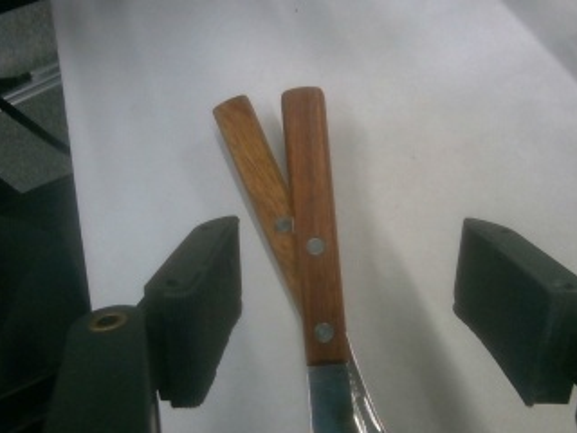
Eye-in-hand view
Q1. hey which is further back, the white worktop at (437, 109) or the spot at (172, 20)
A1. The spot at (172, 20).

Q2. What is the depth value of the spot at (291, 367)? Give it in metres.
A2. 0.137m.

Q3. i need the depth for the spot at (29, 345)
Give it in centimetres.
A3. 21.0cm.

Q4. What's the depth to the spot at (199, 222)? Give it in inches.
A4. 6.6in.

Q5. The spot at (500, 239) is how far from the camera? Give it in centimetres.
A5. 8.1cm.

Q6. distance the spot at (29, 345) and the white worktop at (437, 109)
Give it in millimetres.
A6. 231mm.

